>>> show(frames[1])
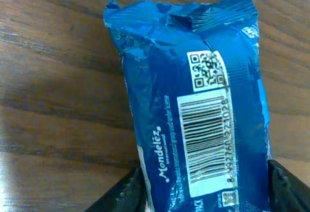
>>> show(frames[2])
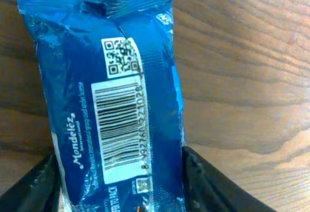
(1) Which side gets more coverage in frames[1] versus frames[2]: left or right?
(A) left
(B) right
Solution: (A) left
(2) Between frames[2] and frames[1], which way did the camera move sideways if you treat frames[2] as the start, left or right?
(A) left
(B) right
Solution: (A) left
